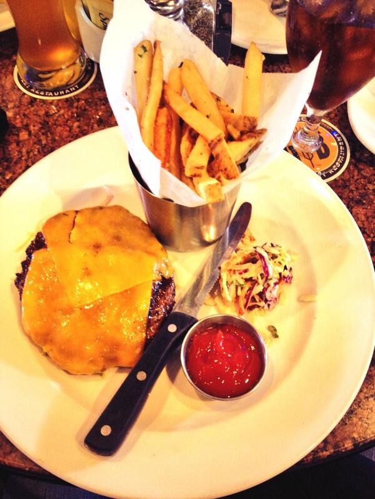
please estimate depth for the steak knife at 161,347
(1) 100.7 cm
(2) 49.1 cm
2
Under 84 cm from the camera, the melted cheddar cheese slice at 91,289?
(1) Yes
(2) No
1
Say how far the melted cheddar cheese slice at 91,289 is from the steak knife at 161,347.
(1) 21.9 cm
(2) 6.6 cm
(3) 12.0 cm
2
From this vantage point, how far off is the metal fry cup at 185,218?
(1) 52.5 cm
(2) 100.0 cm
1
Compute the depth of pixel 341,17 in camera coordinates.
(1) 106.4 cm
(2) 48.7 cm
2
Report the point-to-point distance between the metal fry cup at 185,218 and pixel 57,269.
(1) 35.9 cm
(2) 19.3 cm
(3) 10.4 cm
3
